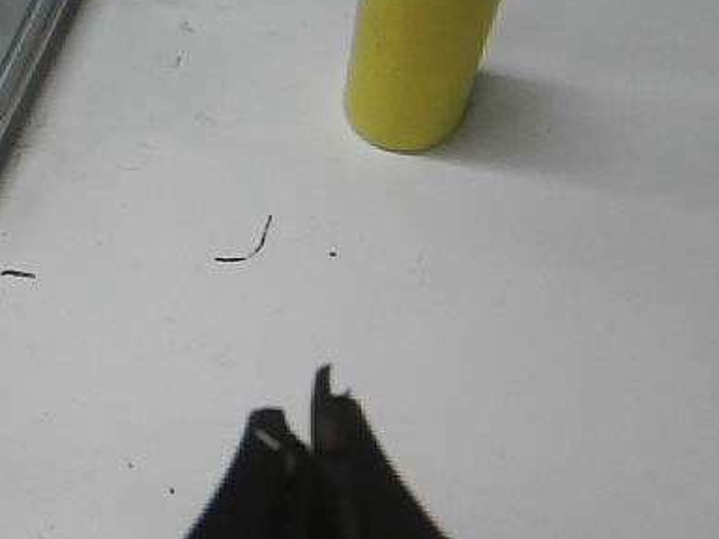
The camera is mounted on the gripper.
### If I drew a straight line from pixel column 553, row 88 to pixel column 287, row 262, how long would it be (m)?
0.182 m.

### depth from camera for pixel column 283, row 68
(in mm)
493 mm.

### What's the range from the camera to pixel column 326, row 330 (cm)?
42.3 cm.

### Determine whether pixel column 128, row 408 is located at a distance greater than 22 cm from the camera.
Yes.

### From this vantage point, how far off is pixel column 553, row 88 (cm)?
50.6 cm.

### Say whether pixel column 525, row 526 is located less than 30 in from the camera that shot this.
Yes.

